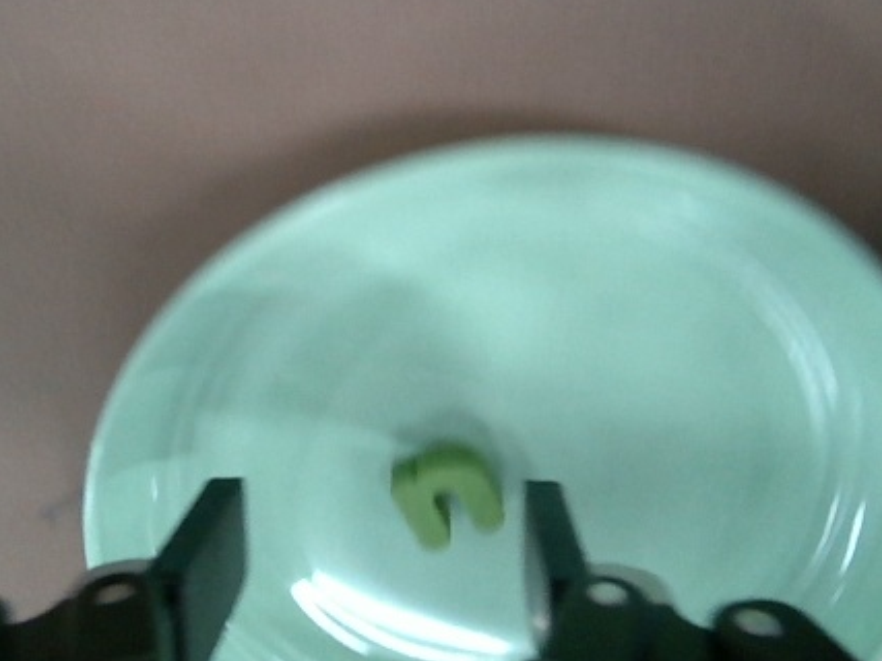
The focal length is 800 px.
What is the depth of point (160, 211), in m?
0.175
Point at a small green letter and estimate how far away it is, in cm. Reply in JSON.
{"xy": [445, 492], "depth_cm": 20.0}
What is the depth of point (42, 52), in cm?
16.2
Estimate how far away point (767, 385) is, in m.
0.188
